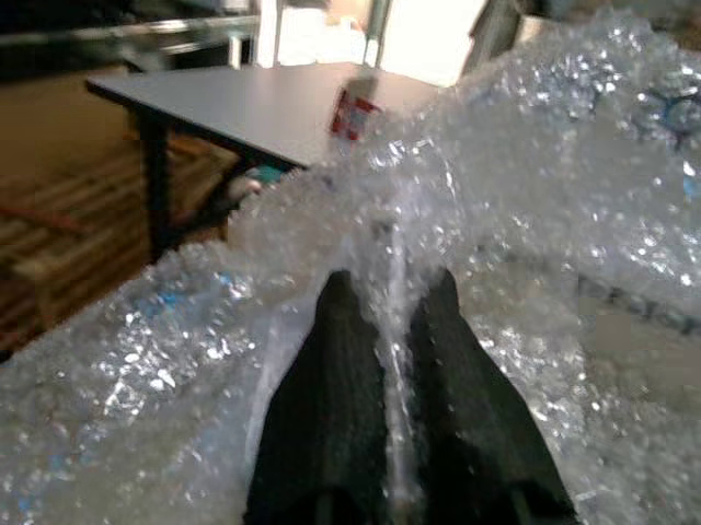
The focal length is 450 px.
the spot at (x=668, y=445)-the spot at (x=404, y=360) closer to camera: The spot at (x=404, y=360).
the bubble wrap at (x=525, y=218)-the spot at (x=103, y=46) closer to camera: The bubble wrap at (x=525, y=218).
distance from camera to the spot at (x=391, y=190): 10 cm.
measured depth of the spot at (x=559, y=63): 12 cm.
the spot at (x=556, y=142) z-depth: 12 cm.
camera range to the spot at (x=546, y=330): 11 cm.
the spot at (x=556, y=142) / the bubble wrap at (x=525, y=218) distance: 2 cm.
